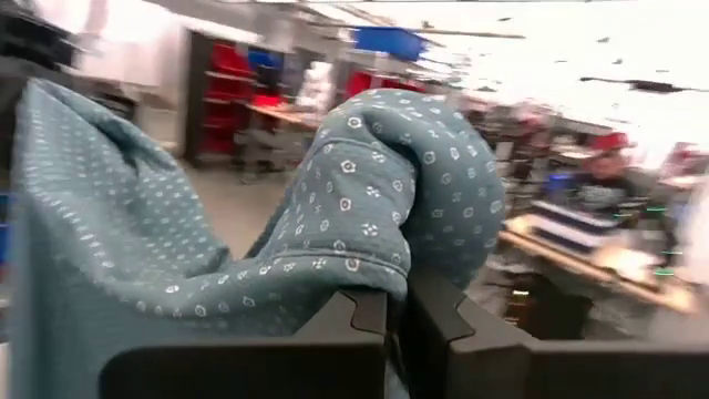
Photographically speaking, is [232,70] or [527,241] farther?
[232,70]

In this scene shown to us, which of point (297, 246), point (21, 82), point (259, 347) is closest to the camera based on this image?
point (259, 347)

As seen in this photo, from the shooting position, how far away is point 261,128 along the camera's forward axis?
420.9 centimetres

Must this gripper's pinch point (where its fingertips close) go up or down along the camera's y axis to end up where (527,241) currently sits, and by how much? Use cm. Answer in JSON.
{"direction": "down", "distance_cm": 21.5}

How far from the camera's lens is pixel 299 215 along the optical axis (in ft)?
0.323

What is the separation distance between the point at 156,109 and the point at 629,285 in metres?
4.606

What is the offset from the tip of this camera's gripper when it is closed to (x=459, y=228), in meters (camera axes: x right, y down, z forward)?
(0.021, -0.010, 0.000)

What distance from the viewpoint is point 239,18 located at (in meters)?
4.232

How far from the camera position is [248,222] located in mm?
3470

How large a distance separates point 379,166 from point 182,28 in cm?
478.1

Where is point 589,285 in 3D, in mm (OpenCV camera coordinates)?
(1394, 494, 2117)

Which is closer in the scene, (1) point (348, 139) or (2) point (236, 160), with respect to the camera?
(1) point (348, 139)

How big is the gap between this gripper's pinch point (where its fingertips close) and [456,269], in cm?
2.4

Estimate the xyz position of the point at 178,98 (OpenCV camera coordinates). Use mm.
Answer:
(-2067, -1218, 4174)

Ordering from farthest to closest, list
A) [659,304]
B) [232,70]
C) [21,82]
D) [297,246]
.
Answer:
[232,70]
[659,304]
[21,82]
[297,246]

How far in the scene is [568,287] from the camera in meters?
2.191

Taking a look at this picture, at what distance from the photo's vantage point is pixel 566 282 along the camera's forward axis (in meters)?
2.201

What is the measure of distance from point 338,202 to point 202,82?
4636 millimetres

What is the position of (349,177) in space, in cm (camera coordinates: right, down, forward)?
(-0.2, -0.7, 9.7)

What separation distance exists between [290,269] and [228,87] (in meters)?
4.655

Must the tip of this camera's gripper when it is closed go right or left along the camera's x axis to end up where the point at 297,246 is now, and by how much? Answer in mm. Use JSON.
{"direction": "left", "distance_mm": 26}

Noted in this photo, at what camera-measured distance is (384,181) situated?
3.81 inches

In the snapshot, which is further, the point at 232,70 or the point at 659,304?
the point at 232,70

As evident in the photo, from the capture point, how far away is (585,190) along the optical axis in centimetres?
226.3

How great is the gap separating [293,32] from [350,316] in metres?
4.672

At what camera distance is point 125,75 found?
3.891 metres

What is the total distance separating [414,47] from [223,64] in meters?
2.393
